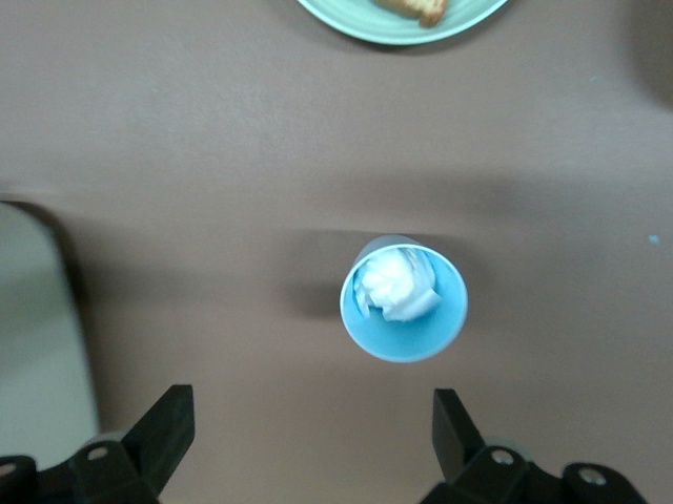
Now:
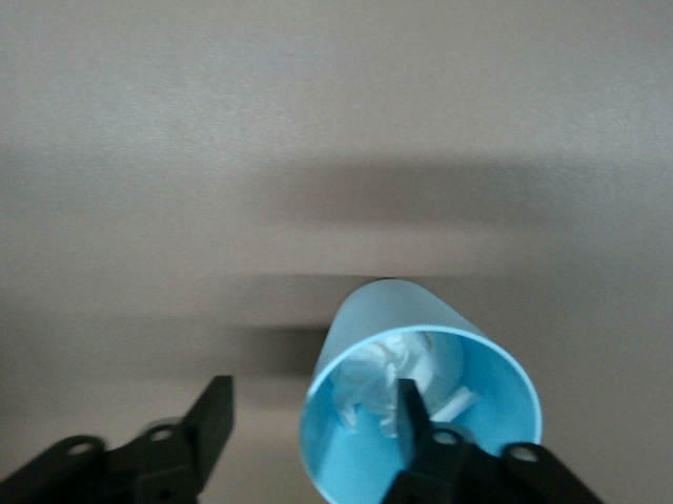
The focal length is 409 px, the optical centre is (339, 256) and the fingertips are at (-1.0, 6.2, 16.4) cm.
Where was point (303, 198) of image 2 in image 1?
[341, 183]
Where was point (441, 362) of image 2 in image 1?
[419, 277]
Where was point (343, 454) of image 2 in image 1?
[363, 327]
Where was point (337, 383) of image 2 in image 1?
[358, 289]
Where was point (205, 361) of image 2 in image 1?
[273, 285]
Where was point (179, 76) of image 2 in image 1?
[269, 106]
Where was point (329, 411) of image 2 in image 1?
[355, 305]
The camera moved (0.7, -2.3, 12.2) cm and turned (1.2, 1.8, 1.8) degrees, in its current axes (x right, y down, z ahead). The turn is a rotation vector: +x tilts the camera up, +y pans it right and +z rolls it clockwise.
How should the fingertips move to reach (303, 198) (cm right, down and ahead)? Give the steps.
Same point in image 1: (341, 183)
Lens distortion: small
Without the rotation = (341, 183) rotated by (-1.2, -1.8, -1.8) degrees = (326, 192)
Disparity in x = 326 - 303 = 23 px
Pixels from centre = 326 - 339 = -13 px
Depth = (focal length · move right - pixels from centre · move ahead) / disparity = (409 · 0.7 - (-13) · 12.2) / 23 = (286.3 - (-158.6)) / 23 = 444.9 / 23 = 19.3 cm
Right of the camera = (x - centre x) · depth / focal length = (303 - 339) · 19.3 / 409 = -1.7 cm
Down from the camera = (y - centre y) · depth / focal length = (198 - 256) · 19.3 / 409 = -2.7 cm
Offset = (right, down, depth) - fingertips = (-1.7, -2.7, 19.3) - (-1.0, 6.2, 16.4) = (-0.7, -8.9, 2.9) cm
Is that point where the fingertips would close? no
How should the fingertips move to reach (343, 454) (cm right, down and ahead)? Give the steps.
Same point in image 1: (363, 327)
Lens distortion: small
Without the rotation = (363, 327) rotated by (-1.2, -1.8, -1.8) degrees = (353, 335)
Disparity in y = 335 - 454 = -119 px
Pixels from centre = 335 - 256 = 79 px
Depth = (focal length · move down - pixels from centre · move ahead) / disparity = (409 · (-2.3) - 79 · 12.2) / (-119) = (-940.7 - 963.8) / (-119) = -1904.5 / (-119) = 16.0 cm
Right of the camera = (x - centre x) · depth / focal length = (343 - 339) · 16.0 / 409 = 0.2 cm
Down from the camera = (y - centre y) · depth / focal length = (454 - 256) · 16.0 / 409 = 7.7 cm
Offset = (right, down, depth) - fingertips = (0.2, 7.7, 16.0) - (-1.0, 6.2, 16.4) = (1.2, 1.5, -0.4) cm
Is that point where the fingertips would close? maybe
